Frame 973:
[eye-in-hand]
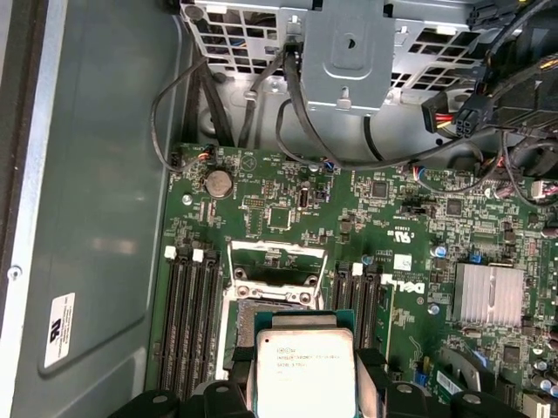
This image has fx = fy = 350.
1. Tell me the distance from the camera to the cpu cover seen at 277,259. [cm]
26.2 centimeters
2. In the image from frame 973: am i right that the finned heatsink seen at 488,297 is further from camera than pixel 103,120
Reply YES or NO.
YES
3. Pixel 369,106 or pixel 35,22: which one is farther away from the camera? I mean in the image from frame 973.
Pixel 369,106
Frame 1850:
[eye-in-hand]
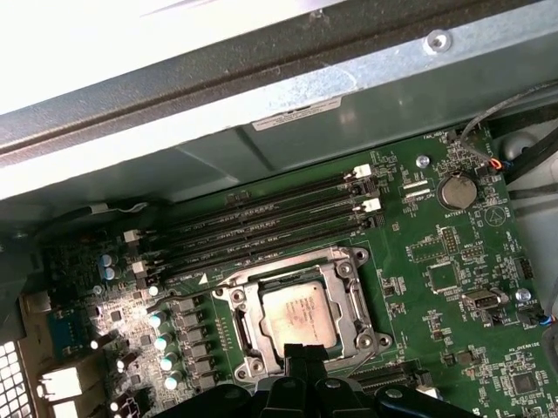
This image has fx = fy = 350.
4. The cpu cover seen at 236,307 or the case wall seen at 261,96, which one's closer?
The case wall
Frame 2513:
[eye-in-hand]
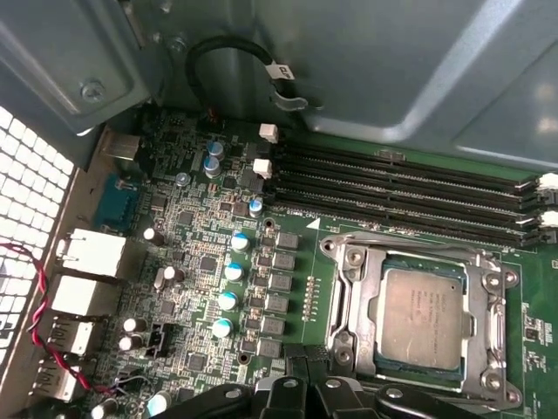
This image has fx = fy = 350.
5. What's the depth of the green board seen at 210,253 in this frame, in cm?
17.4 centimeters
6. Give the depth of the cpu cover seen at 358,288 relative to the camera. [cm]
16.5 centimeters
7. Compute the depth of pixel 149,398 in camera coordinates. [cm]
15.5 centimeters
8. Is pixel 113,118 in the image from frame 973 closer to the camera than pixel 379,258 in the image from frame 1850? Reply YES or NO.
YES
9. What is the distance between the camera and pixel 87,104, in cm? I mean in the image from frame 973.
15.7 centimeters
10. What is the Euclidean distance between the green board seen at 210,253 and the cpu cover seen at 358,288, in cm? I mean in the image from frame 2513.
7.5 centimeters
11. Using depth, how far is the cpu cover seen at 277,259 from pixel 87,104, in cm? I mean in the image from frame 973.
16.1 centimeters
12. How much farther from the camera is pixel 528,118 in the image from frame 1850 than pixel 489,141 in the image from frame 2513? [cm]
4.4 centimeters
